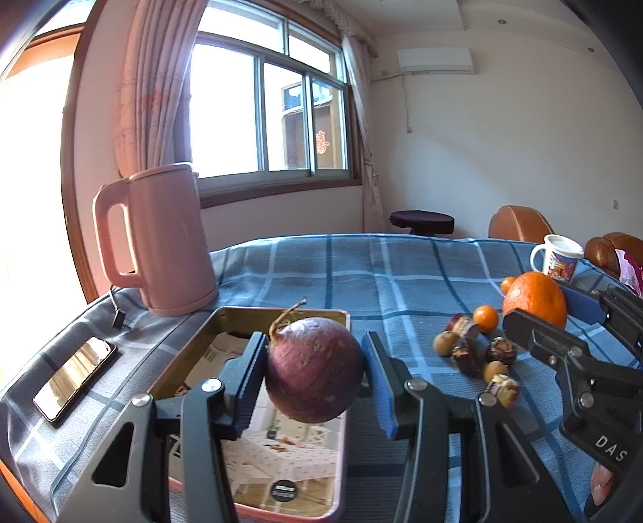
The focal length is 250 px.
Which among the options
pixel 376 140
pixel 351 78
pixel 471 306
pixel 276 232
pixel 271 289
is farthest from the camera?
pixel 376 140

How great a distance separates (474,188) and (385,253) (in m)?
2.227

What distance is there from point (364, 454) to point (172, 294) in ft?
1.090

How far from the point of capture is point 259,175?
1.383m

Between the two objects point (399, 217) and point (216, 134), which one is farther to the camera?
point (399, 217)

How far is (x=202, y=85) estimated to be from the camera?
925mm

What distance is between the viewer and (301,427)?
0.166 meters

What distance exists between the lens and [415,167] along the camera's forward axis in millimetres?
2201

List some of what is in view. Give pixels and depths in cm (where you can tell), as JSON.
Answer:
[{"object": "bench", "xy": [362, 265], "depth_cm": 41.4}, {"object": "open tin box", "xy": [277, 314]}, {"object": "purple round fruit", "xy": [314, 368], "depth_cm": 9.0}]

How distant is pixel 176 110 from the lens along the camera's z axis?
733 mm

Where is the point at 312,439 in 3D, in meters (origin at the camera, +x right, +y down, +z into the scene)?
(-0.001, 0.123, 0.156)

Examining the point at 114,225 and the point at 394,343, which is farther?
the point at 114,225

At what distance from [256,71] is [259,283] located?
1536 millimetres

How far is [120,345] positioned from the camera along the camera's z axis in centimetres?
25.5

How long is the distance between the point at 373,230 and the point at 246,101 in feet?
5.623

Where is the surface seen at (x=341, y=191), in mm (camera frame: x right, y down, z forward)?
(242, -737, 2065)

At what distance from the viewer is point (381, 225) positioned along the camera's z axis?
7.844ft

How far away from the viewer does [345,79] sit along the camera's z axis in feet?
6.037
